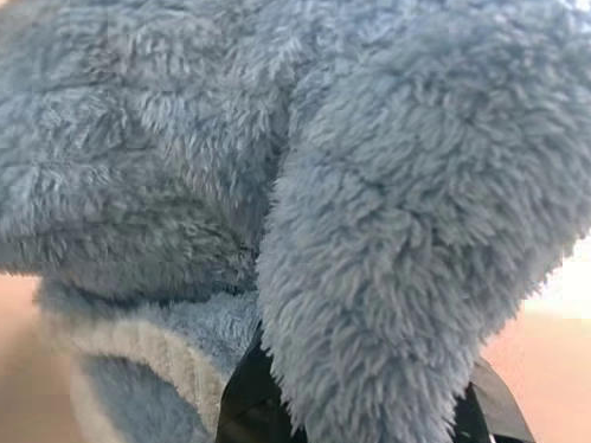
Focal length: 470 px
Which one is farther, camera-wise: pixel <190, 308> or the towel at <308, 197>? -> Pixel <190, 308>
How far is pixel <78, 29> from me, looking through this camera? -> 2.9 inches
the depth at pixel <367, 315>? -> 2.1 inches
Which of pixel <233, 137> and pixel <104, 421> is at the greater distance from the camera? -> Pixel <104, 421>
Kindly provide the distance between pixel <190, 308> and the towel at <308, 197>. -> 1.8 inches
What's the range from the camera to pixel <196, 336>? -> 3.5 inches
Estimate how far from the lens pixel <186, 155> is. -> 2.8 inches
